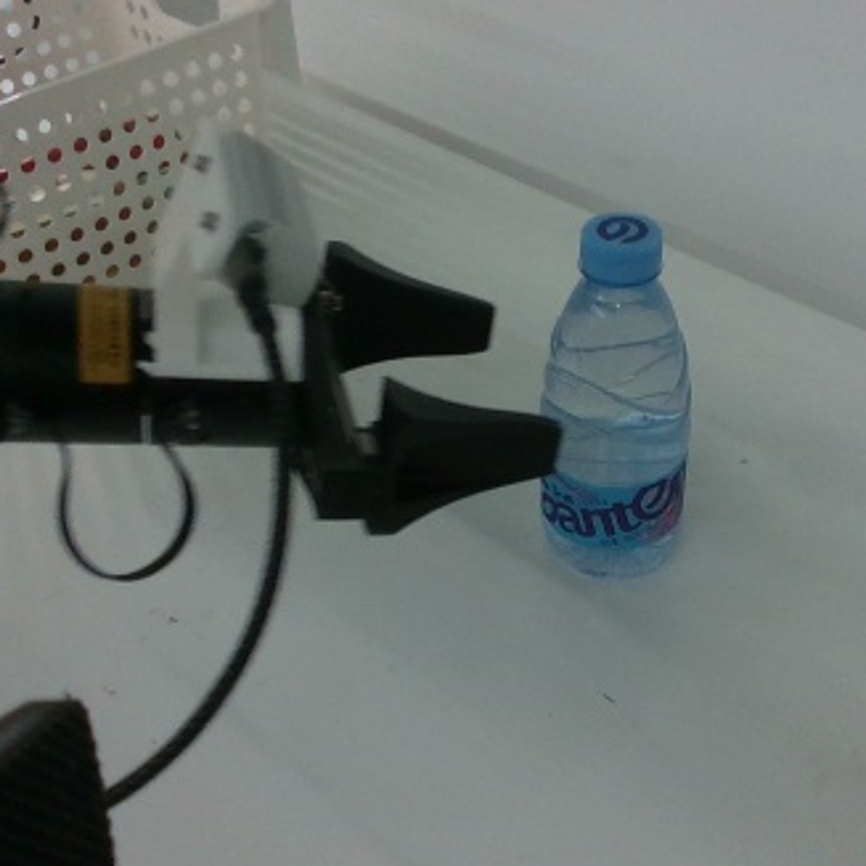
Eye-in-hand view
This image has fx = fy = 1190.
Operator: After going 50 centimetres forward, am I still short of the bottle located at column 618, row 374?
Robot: Nope.
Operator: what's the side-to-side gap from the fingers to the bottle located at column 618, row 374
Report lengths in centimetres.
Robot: The horizontal offset in the image from the tool tip to the bottle located at column 618, row 374 is 3.0 centimetres right.
